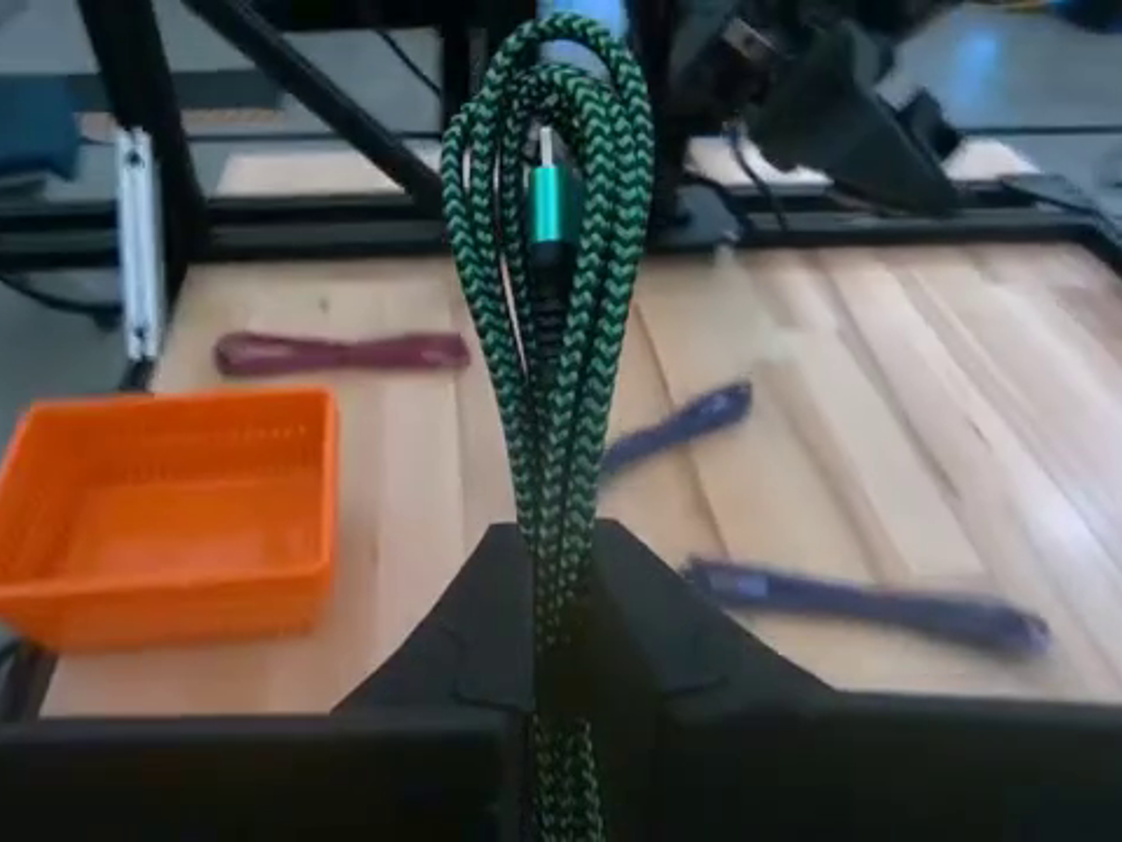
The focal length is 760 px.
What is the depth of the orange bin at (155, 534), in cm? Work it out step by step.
True size ≈ 12.0 cm
Opposite edges: (137, 396), (151, 643)
Size in pixels = √((151 − 137)² + (643 − 396)²) = 247 px
Depth = focal length × true size ÷ size in pixels = 760 × 12.0 ÷ 247 = 36.9 cm
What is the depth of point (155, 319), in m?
0.513
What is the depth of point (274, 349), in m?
0.499
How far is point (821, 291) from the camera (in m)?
0.569
